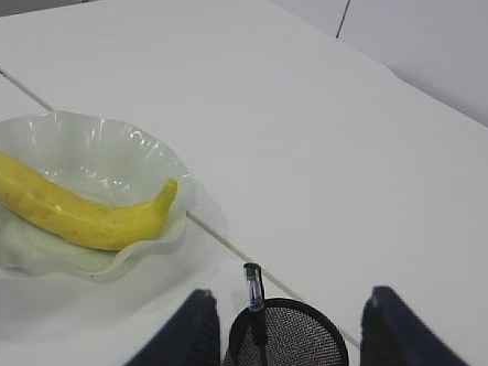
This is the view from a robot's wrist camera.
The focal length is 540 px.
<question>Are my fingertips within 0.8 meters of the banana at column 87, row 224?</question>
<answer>yep</answer>
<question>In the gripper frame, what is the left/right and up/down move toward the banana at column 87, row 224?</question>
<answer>0.177 meters to the left; 0.159 meters down</answer>
